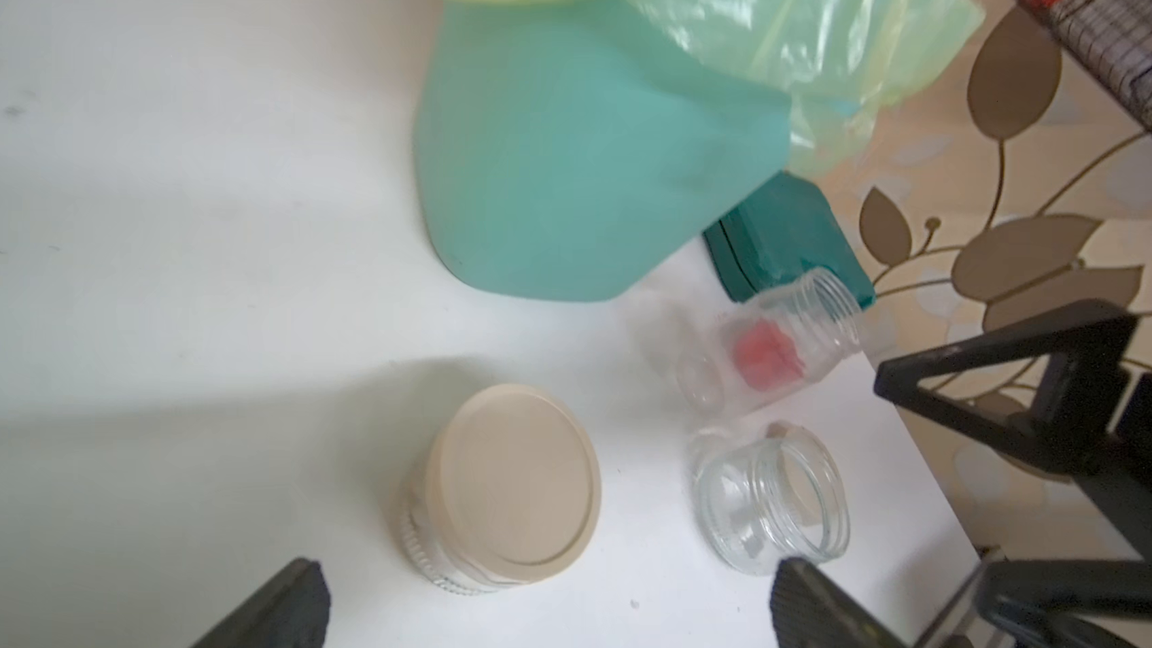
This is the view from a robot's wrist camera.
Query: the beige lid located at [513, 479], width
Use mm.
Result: 78 mm
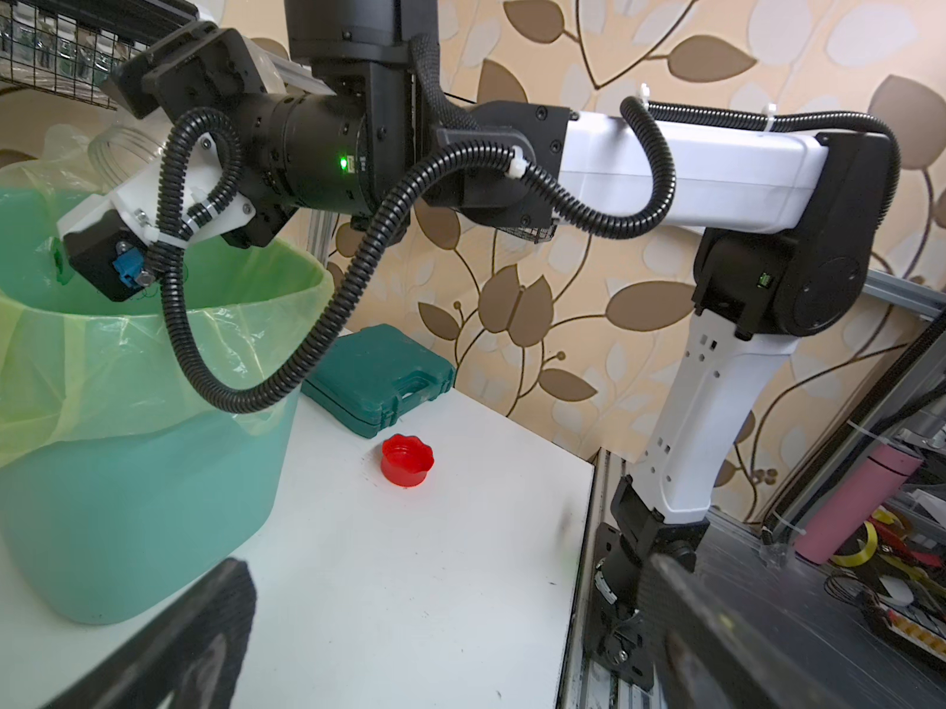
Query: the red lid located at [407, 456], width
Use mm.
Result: 70 mm
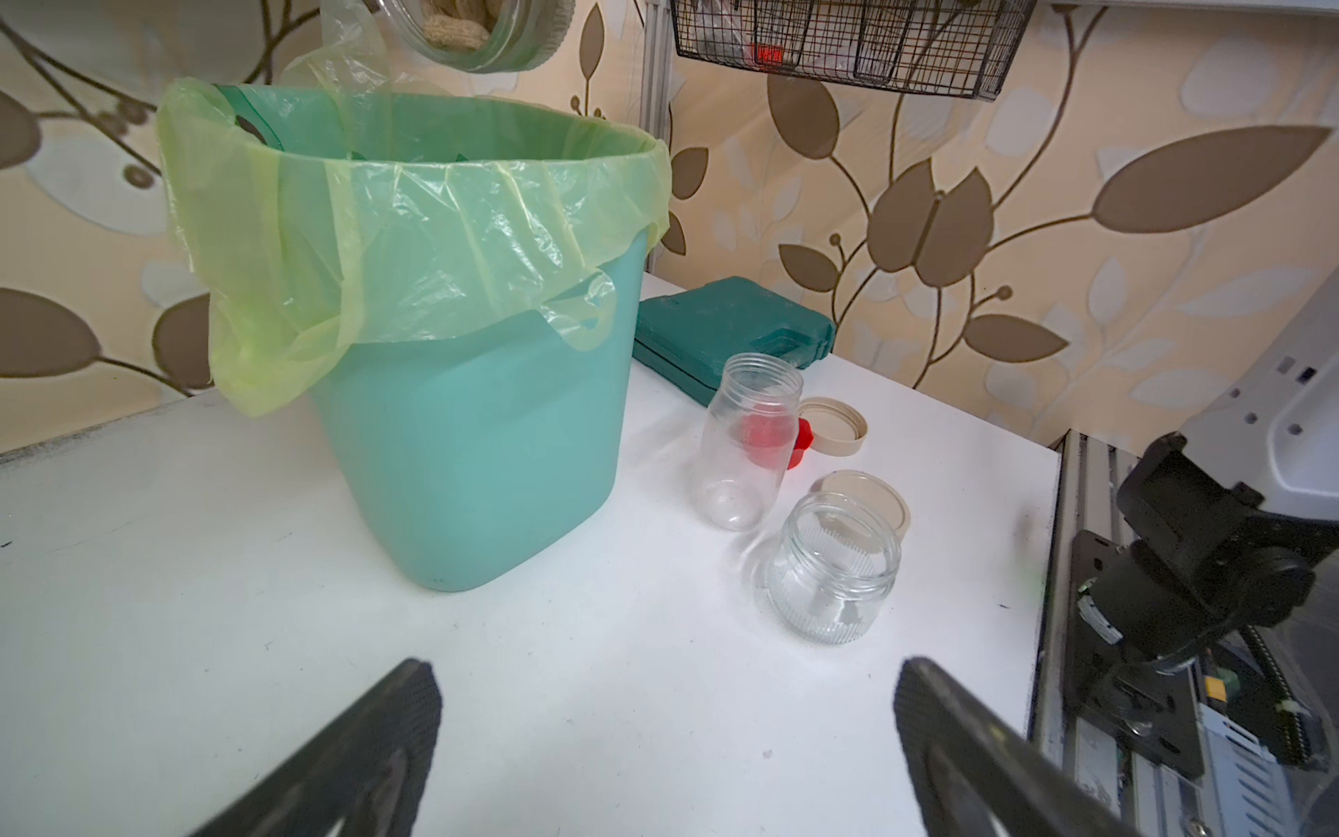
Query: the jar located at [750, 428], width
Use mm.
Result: 70 mm
